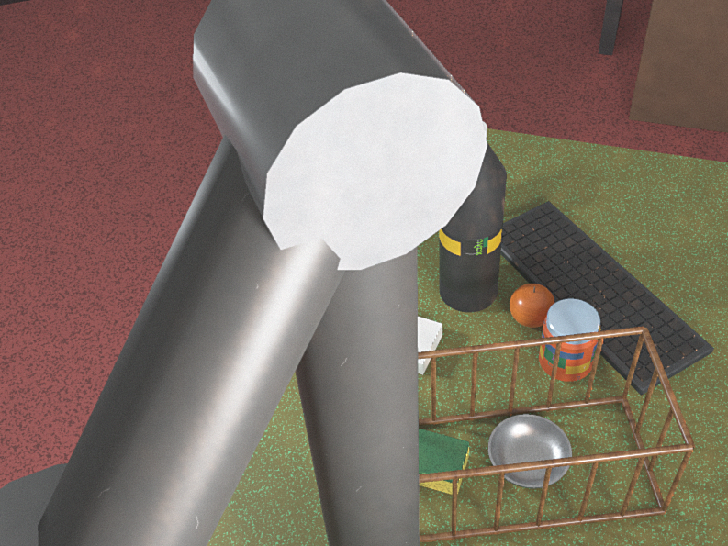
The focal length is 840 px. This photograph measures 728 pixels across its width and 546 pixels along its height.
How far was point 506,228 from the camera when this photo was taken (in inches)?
52.37

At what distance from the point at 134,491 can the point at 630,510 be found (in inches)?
31.66

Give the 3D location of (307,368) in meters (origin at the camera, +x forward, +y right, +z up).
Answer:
(0.487, -0.033, -0.055)

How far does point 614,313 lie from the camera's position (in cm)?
120.2

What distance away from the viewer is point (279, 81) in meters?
0.330

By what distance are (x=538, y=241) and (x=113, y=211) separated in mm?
1499

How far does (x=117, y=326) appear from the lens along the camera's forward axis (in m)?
2.131

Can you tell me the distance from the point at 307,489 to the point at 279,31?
2.676 ft

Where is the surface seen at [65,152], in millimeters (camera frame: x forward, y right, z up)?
(2615, -930, 375)

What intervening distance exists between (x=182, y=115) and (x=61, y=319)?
2.805 feet

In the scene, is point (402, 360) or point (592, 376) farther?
point (592, 376)

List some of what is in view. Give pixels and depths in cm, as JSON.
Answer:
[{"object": "jar", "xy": [573, 352], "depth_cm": 109.5}, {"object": "bottle", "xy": [475, 241], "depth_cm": 113.1}, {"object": "keyboard", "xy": [604, 286], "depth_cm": 123.7}, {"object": "bowl", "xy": [529, 446], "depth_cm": 108.4}]

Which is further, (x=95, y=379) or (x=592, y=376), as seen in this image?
(x=95, y=379)

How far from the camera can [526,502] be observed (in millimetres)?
1037

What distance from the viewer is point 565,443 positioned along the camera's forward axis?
106.3cm

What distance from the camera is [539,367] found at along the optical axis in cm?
116.9

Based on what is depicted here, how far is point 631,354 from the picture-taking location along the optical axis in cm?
115.7

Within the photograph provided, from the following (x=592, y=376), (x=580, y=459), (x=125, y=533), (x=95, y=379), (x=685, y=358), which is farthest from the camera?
(x=95, y=379)
